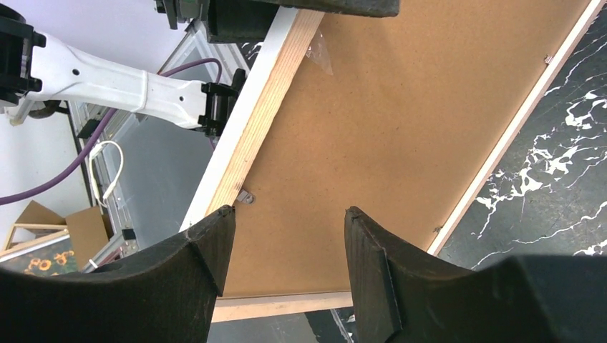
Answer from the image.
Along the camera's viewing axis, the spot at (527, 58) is 315 millimetres out.
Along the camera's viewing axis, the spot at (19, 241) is 1684 millimetres out.
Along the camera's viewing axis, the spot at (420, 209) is 330 millimetres out.
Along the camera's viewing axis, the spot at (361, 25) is 183 millimetres out.
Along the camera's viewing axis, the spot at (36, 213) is 1734 millimetres out.
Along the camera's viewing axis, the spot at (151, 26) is 661 millimetres out.
